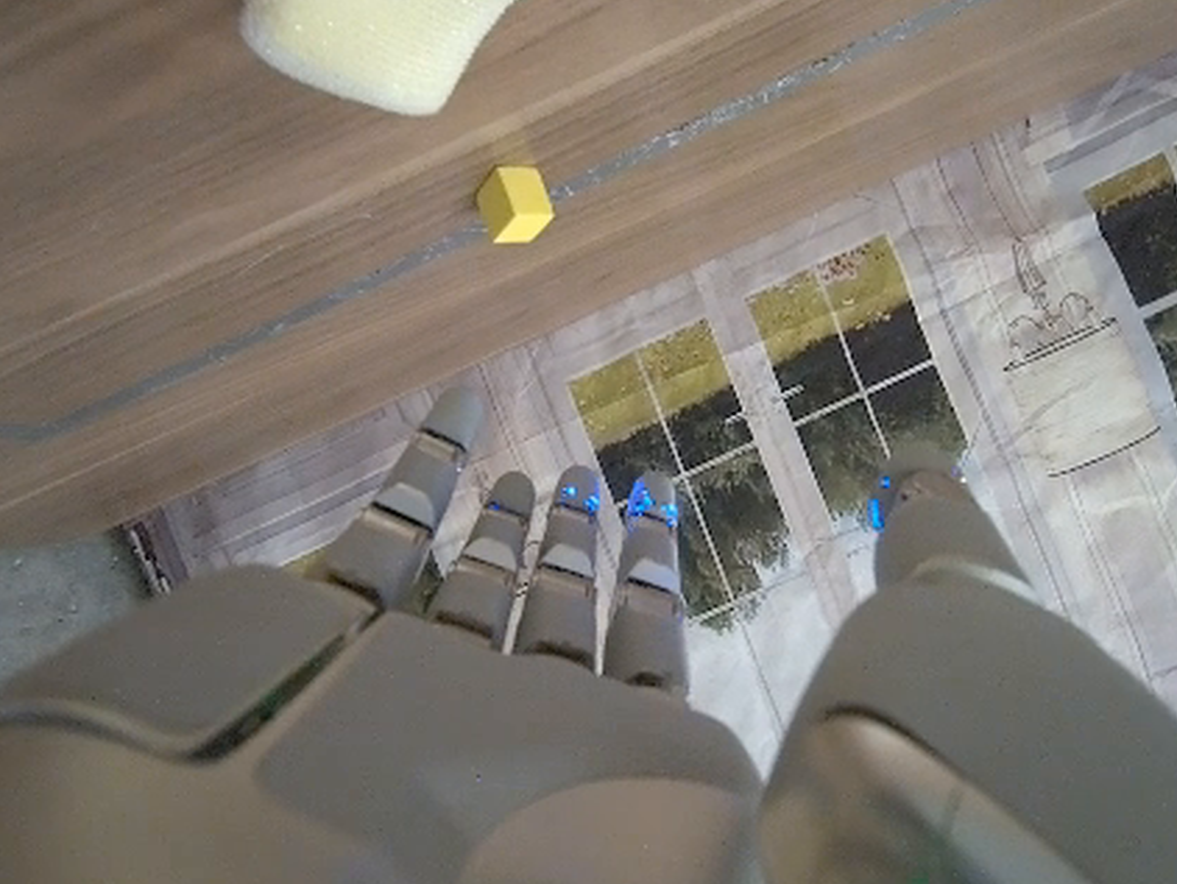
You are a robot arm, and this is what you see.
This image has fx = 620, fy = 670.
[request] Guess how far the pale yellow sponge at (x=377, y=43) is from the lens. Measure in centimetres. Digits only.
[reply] 16.8
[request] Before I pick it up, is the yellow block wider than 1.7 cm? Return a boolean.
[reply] True
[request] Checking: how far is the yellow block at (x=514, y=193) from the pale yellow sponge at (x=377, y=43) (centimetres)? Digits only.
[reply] 15.2
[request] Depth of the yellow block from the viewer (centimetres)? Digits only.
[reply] 31.6
